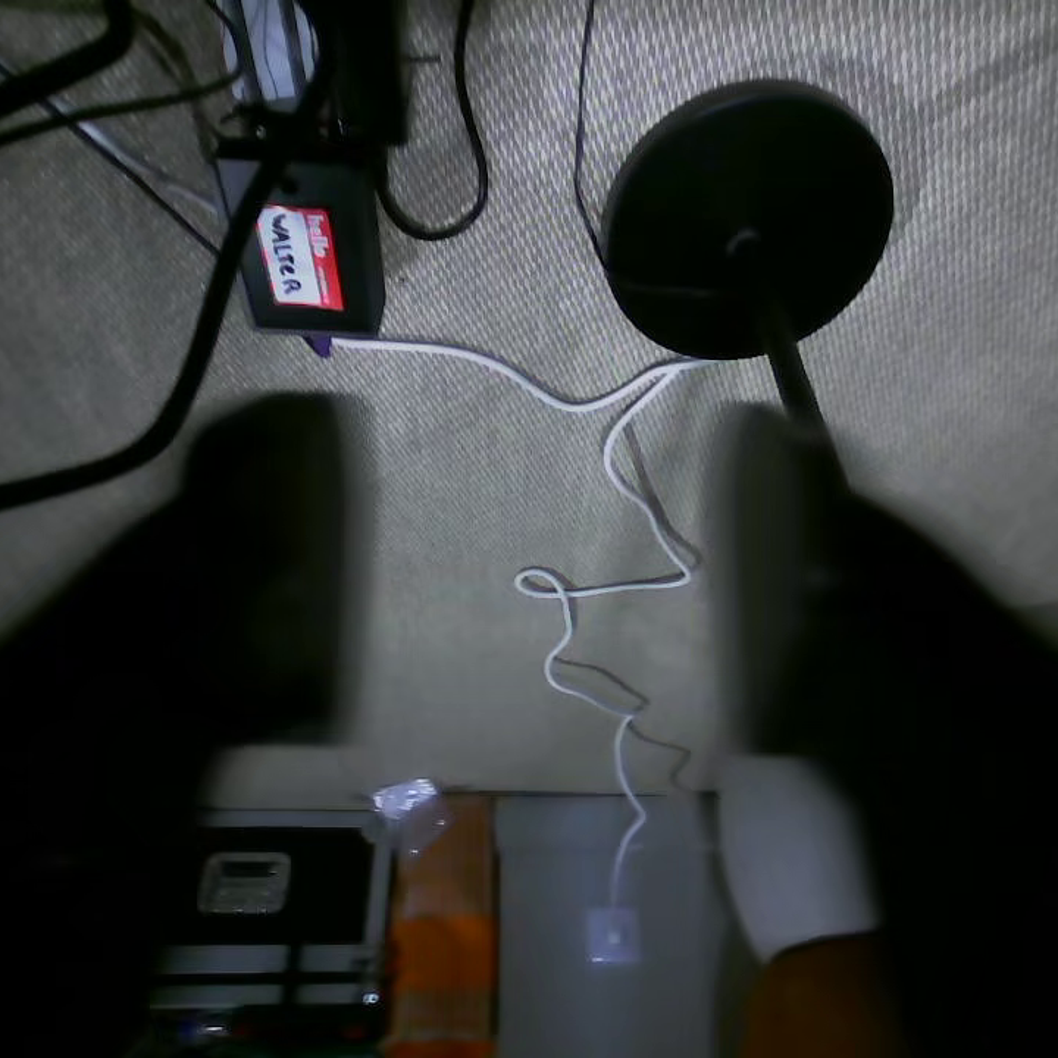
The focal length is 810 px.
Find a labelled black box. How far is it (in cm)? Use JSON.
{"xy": [306, 256], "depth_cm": 58.1}
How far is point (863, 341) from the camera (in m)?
0.75
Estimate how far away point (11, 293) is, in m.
0.70
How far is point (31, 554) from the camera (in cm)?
97.6
